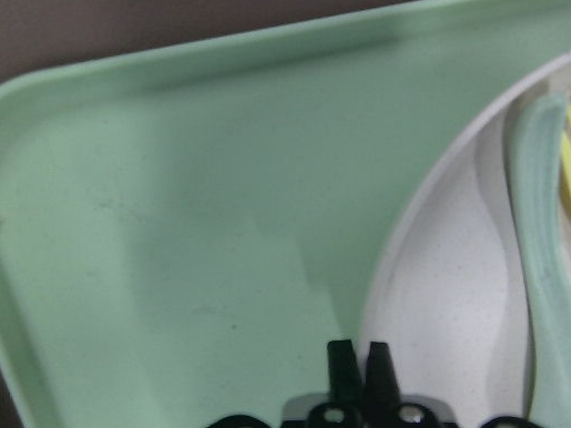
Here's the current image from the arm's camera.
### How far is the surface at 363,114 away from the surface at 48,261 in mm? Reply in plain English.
Looks like 119 mm.

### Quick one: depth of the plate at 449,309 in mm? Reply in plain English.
Roughly 189 mm.

